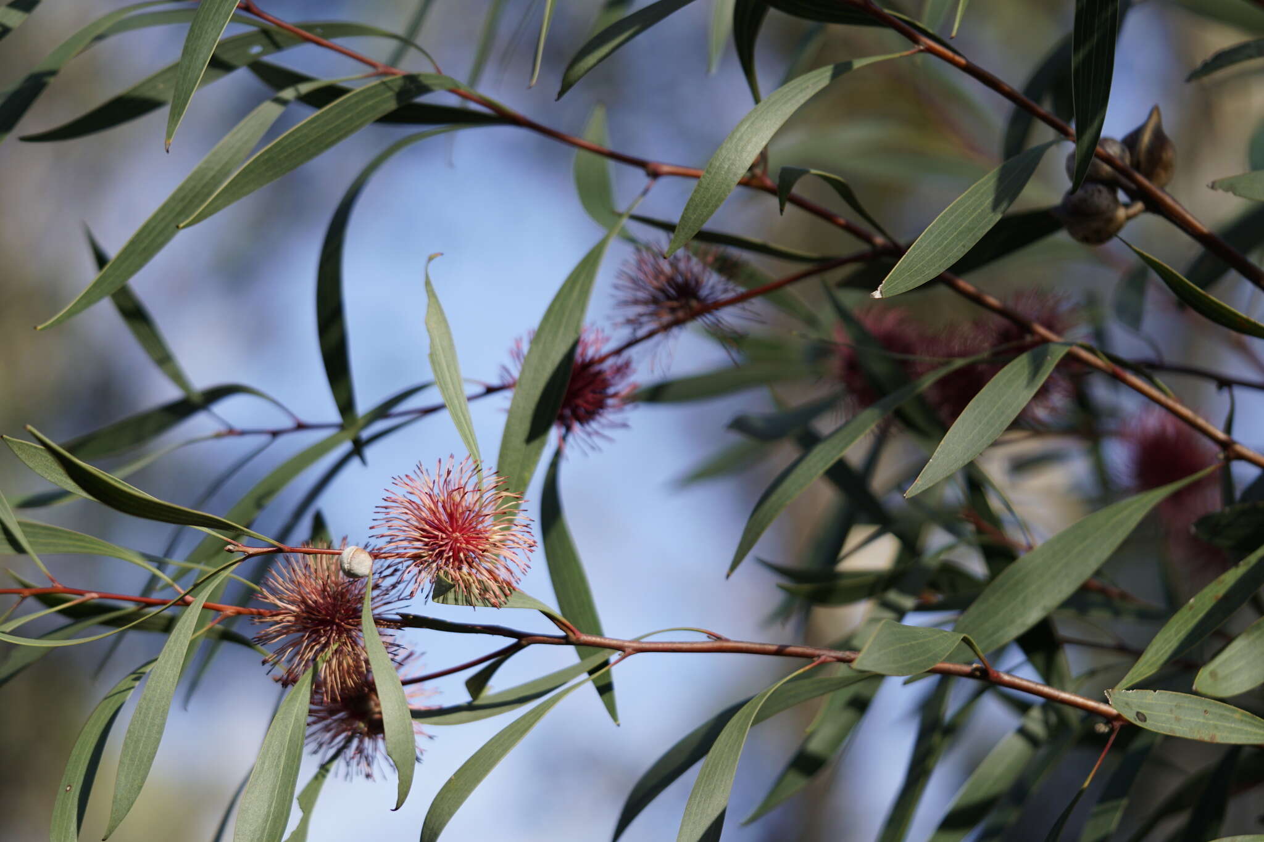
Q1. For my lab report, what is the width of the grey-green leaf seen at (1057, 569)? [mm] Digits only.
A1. 18

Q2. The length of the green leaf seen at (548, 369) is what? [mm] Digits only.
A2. 98

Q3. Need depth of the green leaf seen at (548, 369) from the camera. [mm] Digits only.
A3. 371

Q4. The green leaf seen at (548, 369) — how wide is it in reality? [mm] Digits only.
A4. 15

